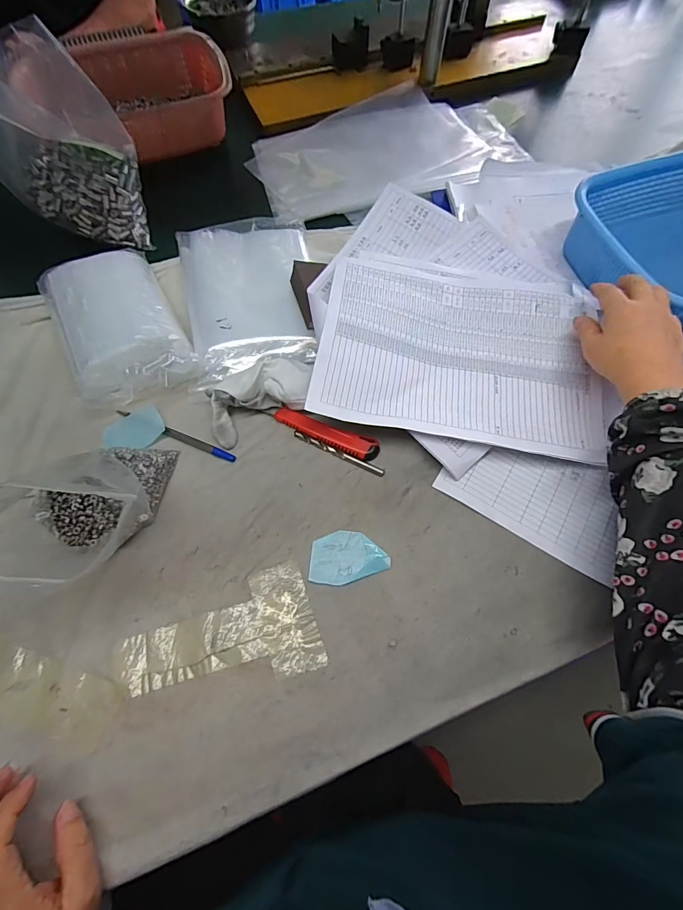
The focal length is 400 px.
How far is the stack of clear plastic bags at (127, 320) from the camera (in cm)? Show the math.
Edges: (87, 257), (143, 397)
Physical size across the line of sight ~ 16.7 cm
Apparent size = sqrt((143 - 87)**2 + (397 - 257)**2) = 151 px
Depth = focal length * physical size / apparent size = 400 * 16.7 / 151 = 44.2 cm
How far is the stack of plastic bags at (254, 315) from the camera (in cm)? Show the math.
Edges: (199, 230), (222, 389)
Physical size across the line of sight ~ 19.2 cm
Apparent size = sqrt((222 - 199)**2 + (389 - 230)**2) = 161 px
Depth = focal length * physical size / apparent size = 400 * 19.2 / 161 = 47.7 cm
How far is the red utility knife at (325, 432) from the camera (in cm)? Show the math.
Edges: (272, 414), (378, 453)
Physical size across the line of sight ~ 11.8 cm
Apparent size = sqrt((378 - 272)**2 + (453 - 414)**2) = 113 px
Depth = focal length * physical size / apparent size = 400 * 11.8 / 113 = 41.8 cm
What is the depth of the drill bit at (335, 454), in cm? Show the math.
Edges: (293, 435), (385, 474)
Physical size across the line of sight ~ 10.1 cm
Apparent size = sqrt((385 - 293)**2 + (474 - 435)**2) = 100 px
Depth = focal length * physical size / apparent size = 400 * 10.1 / 100 = 40.4 cm
